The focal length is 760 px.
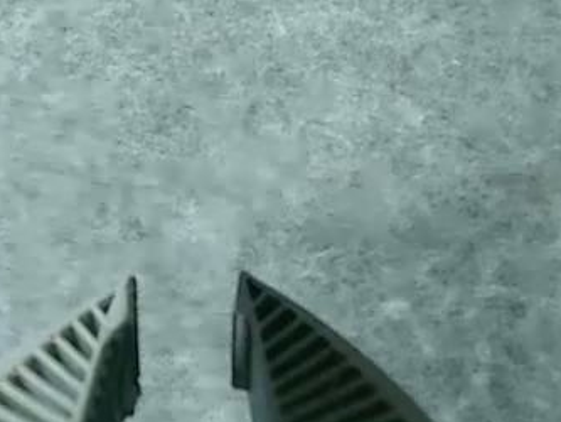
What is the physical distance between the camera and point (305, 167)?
0.689ft

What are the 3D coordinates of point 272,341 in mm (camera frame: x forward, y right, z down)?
(113, -1, 19)

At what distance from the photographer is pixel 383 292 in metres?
0.203

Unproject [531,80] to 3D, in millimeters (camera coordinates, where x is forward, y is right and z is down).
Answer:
(214, 69, -36)

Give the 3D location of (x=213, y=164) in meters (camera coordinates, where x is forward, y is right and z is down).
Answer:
(0.210, -0.019, -0.013)

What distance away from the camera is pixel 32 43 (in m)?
0.216

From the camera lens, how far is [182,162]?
8.29 inches

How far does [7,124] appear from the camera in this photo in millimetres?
211

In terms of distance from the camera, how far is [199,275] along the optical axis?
8.03 inches

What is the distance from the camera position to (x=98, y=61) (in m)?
0.215

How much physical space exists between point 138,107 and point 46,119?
0.087 feet

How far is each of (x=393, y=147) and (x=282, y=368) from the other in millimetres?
115

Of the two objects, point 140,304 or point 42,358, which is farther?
point 140,304

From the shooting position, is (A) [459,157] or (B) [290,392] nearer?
(B) [290,392]

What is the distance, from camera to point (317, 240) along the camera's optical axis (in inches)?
8.11

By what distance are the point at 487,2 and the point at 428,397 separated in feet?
0.361

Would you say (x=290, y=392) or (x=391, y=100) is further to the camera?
(x=391, y=100)

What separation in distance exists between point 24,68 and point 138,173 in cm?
4.6

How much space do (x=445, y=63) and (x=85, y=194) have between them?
0.107 meters

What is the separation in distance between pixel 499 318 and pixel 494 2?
0.088 metres

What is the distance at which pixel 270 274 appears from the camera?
0.204 metres
